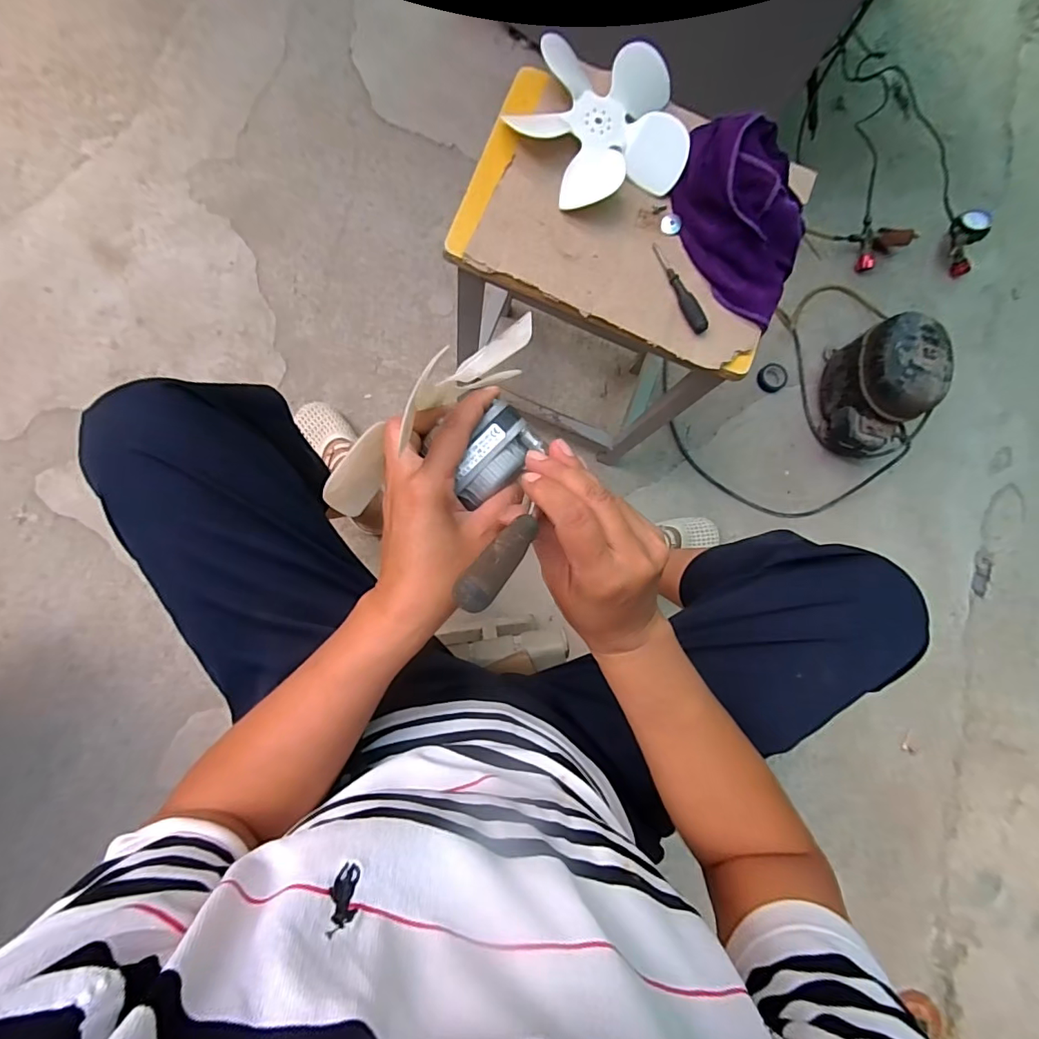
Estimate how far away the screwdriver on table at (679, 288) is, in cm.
50.6
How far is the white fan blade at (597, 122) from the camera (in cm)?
50.4
